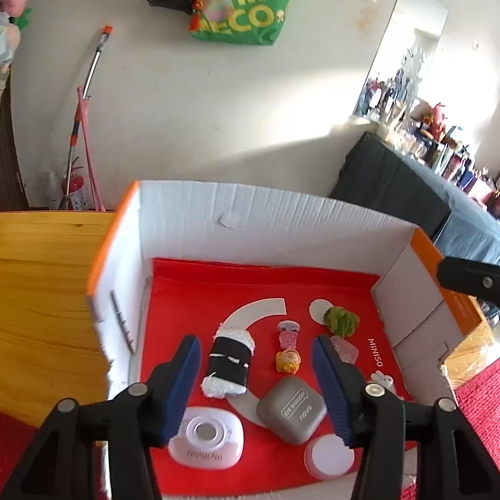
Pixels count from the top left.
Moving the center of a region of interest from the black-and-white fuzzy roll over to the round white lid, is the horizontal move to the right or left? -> right
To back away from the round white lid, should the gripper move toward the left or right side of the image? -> left
